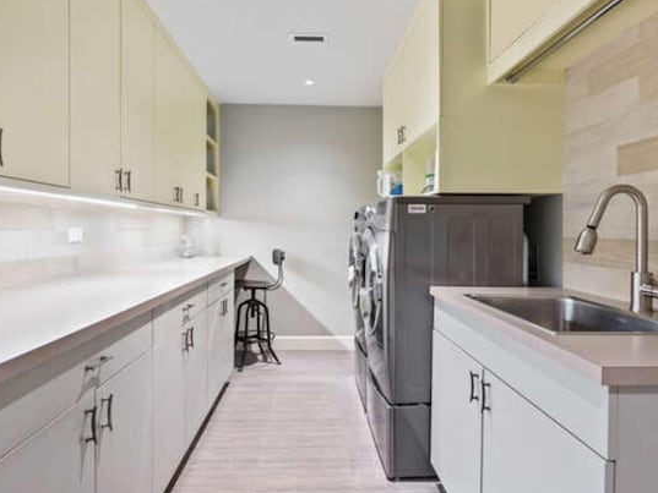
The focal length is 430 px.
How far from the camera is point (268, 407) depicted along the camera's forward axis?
2940 mm

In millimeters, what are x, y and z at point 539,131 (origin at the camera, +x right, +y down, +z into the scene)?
(1002, -549, 2029)

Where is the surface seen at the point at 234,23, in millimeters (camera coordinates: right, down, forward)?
(-564, -1333, 2513)

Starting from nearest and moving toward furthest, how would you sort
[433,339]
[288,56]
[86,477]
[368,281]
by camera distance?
[86,477]
[433,339]
[368,281]
[288,56]

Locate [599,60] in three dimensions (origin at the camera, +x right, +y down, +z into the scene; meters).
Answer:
(1.10, -0.76, 1.73)

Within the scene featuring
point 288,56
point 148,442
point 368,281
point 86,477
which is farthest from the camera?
point 288,56

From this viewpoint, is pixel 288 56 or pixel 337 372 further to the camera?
pixel 337 372

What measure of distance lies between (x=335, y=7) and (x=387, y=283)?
1547 mm

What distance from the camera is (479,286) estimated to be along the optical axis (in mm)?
2040

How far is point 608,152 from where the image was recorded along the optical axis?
1.71 metres

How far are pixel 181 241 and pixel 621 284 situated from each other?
3425 millimetres

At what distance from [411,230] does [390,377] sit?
71 centimetres

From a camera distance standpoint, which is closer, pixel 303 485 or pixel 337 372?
pixel 303 485

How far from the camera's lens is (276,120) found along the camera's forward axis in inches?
167

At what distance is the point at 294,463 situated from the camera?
2264 mm

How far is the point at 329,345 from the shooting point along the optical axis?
4.29 m

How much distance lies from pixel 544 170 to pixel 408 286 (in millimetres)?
855

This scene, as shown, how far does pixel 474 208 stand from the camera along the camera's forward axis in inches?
80.3

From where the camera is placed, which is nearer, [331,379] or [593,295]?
[593,295]

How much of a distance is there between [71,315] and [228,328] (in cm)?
200

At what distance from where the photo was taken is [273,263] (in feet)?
13.6

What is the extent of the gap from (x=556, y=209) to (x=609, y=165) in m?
0.42

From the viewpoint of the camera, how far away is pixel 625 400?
86 centimetres
